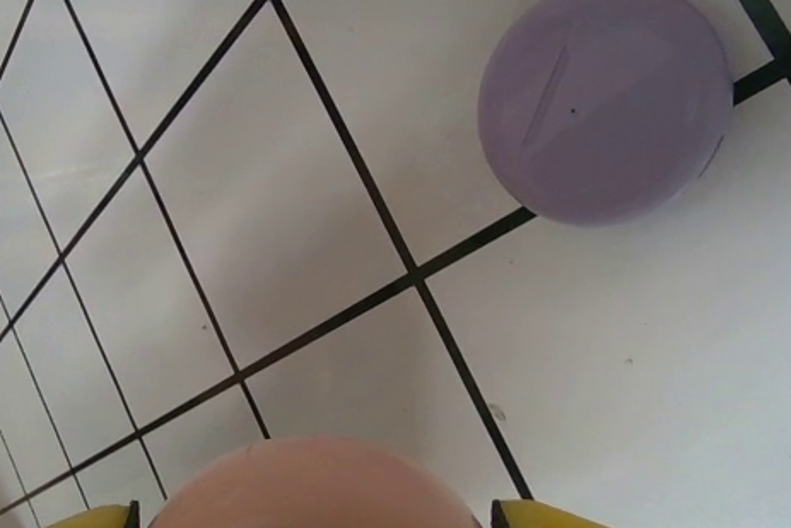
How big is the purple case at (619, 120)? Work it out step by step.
True span ≈ 4.7 cm
Endpoints: (534, 7), (674, 193)
Apparent span = √((674 - 534)² + (193 - 7)²) = 233 px
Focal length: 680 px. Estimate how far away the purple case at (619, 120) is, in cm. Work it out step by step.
Distance from the camera = focal length × true span / apparent span = 680 × 4.7 / 233 = 13.7 cm
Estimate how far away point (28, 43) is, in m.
0.323
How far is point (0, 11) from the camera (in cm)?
33.5
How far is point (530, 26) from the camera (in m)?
0.138
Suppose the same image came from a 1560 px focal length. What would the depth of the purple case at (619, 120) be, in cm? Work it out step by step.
Distance from the camera = focal length × true span / apparent span = 1560 × 4.7 / 233 = 31.5 cm
